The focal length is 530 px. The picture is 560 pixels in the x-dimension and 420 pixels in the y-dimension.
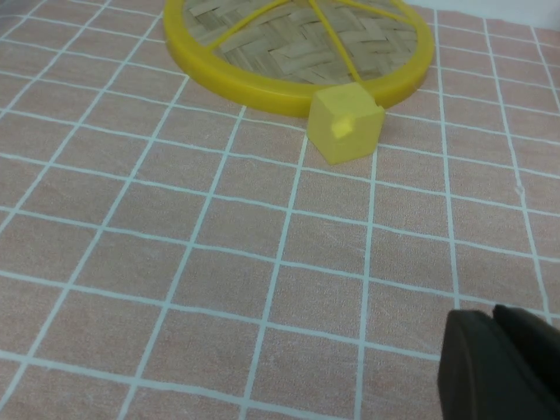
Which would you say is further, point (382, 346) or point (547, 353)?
point (382, 346)

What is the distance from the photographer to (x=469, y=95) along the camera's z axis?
462 mm

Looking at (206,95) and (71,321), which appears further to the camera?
(206,95)

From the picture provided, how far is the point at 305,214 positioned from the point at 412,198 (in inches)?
3.16

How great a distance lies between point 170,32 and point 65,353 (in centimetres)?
28.5

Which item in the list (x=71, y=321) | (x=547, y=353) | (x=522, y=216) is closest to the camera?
(x=547, y=353)

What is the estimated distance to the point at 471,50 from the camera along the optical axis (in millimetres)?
515

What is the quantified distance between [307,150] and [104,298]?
0.181 meters

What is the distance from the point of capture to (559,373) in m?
0.090

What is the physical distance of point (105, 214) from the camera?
1.009ft

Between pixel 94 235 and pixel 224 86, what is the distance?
16.5cm

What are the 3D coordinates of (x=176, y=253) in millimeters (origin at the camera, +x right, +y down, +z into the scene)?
(-58, 24, 295)

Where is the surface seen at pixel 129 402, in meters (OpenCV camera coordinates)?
(-0.066, 0.084, 0.230)

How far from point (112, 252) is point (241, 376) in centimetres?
10.0

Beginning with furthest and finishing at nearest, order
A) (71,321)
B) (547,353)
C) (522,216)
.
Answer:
1. (522,216)
2. (71,321)
3. (547,353)

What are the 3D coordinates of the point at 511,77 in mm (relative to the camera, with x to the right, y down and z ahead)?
(214, -122, 490)

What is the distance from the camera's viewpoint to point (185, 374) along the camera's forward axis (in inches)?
9.61

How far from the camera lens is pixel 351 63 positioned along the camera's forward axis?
424 millimetres

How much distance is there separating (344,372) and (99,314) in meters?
0.123

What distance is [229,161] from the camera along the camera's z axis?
36.1cm

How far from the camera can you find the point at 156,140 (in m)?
0.365

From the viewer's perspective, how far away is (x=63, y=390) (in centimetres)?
23.0

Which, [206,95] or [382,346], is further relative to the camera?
[206,95]
